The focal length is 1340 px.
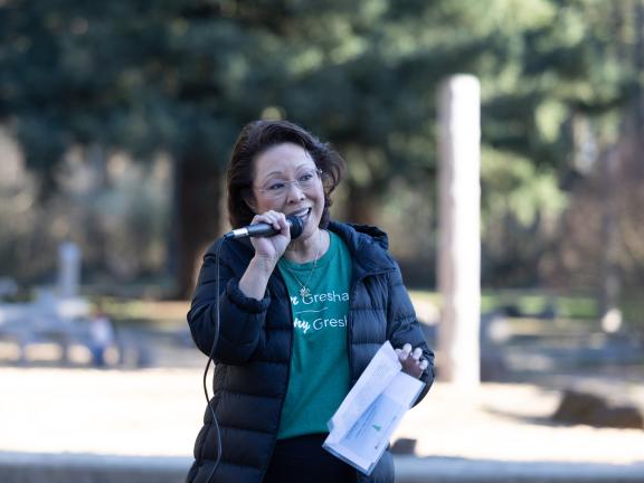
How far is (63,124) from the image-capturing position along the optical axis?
24.1 metres

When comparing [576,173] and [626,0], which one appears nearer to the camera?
[576,173]

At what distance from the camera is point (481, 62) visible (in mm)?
22415

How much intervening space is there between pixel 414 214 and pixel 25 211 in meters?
14.1

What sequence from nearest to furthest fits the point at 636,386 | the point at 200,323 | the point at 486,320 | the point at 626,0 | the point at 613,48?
1. the point at 200,323
2. the point at 636,386
3. the point at 486,320
4. the point at 613,48
5. the point at 626,0

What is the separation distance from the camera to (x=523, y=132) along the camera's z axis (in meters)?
24.3

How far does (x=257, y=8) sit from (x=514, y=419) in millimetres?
14744

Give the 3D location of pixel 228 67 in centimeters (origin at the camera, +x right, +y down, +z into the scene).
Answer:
(-154, -286, 2208)

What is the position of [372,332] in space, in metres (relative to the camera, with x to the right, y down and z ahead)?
(0.13, 0.23, 3.45)

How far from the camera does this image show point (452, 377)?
45.5 feet

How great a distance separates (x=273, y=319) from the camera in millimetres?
3409

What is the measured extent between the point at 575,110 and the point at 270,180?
23.2 m

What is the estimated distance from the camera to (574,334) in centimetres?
2413

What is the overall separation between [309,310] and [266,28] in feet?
71.0

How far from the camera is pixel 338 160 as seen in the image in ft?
12.3

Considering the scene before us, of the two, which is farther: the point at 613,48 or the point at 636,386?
the point at 613,48

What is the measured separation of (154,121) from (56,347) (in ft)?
17.0

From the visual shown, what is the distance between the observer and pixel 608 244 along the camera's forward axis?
22.9m

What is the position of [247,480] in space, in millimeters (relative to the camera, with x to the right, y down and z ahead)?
(-186, 598, 3356)

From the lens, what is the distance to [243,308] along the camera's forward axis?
10.8 ft

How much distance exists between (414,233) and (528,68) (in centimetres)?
2650

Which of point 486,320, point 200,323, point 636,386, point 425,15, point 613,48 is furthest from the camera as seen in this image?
point 613,48

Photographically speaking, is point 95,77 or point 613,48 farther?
point 613,48
